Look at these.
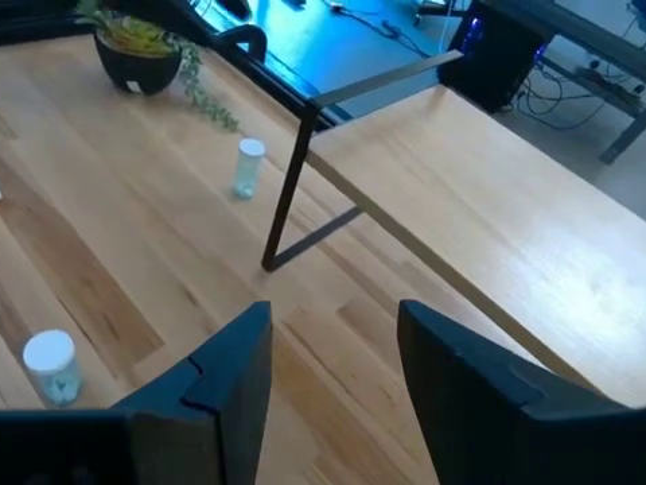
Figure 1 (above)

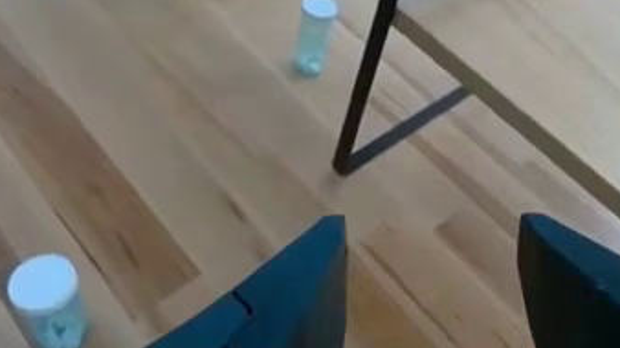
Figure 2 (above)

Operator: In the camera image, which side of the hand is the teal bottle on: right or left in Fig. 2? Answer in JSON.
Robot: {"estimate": "left"}
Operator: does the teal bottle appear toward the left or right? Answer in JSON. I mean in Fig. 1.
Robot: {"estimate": "left"}
